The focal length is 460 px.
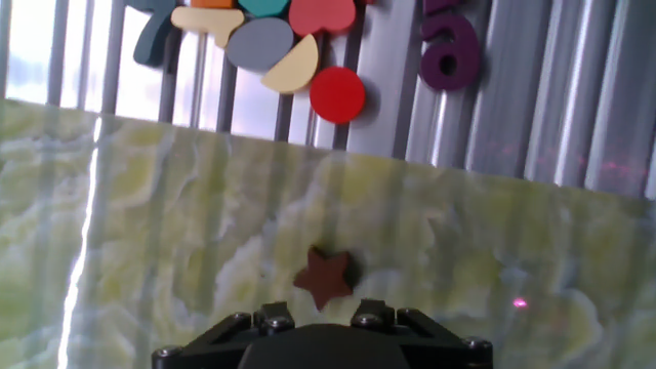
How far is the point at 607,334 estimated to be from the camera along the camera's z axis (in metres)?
0.304

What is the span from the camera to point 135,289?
12.71 inches

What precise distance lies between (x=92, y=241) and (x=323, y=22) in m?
0.216

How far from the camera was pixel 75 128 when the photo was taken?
31.7 centimetres

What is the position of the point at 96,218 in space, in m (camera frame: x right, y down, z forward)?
(-0.161, 0.027, 0.321)

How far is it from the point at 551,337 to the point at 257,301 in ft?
0.646

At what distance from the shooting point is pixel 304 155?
30.8 centimetres

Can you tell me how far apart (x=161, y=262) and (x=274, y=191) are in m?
0.093

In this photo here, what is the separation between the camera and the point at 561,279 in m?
0.303

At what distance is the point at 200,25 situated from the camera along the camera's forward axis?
0.297m

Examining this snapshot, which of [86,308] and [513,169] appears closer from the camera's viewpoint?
[513,169]

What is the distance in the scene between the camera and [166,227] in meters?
0.318

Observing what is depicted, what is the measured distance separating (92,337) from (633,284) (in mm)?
367

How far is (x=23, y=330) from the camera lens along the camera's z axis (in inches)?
13.02

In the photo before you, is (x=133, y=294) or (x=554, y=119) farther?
(x=133, y=294)

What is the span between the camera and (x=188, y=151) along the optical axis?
31.3 centimetres

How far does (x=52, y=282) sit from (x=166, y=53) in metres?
0.179

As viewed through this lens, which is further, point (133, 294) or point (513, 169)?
point (133, 294)

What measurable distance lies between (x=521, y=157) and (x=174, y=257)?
0.241m

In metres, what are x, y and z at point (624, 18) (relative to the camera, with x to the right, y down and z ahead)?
(0.184, -0.101, 0.291)

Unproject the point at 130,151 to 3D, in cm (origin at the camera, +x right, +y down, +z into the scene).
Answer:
(-13.6, -2.0, 31.6)
